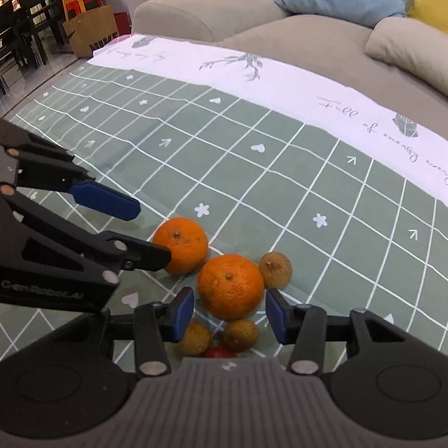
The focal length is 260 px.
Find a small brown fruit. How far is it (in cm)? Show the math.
Pixel: (274, 266)
Opposite edges: (270, 252), (282, 288)
Apparent size = √((282 - 270)² + (288 - 252)²) = 38 px
Real size ≈ 2.9 cm
Depth = focal length × real size / apparent size = 260 × 2.9 / 38 = 19.8 cm
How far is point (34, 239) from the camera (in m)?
0.07
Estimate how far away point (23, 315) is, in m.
0.18
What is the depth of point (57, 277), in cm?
7.2
